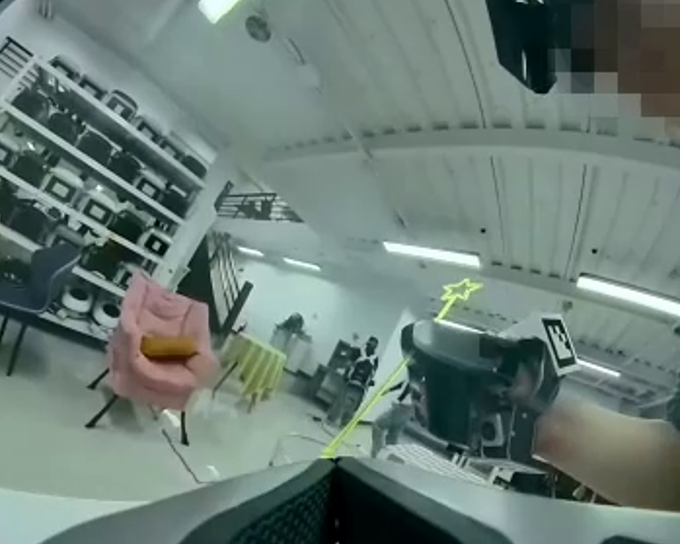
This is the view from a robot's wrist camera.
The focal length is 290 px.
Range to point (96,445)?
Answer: 3.5 ft.
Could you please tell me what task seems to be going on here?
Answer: Handling a dark handheld device
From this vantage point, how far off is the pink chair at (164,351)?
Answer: 5.4 ft.
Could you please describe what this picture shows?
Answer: A tilted view of a large white room with a ribbed ceiling and strip lights, a pink armchair, shelves full of dark equipment, a table with a yellow cloth, and a hand beside a bulky black device.
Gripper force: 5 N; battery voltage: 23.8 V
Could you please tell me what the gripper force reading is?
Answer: The gripper force reading is 5 N.
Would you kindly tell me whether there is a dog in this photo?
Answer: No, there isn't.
